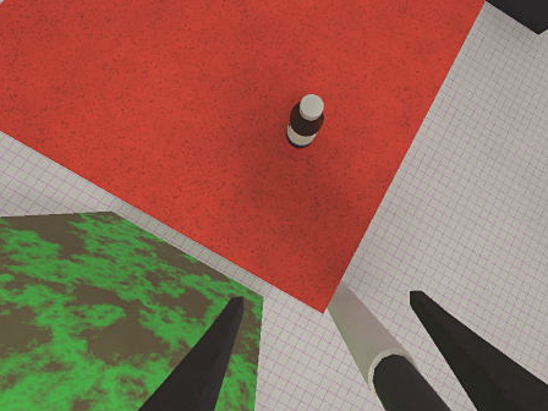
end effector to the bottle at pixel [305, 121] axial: 23.7 cm
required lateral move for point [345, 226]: right
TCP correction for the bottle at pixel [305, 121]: left by 0.4 cm, up by 10.2 cm
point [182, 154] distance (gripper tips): 39.2 cm
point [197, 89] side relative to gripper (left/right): left
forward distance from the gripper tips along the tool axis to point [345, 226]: 32.7 cm
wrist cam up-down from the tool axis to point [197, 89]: up by 17.0 cm
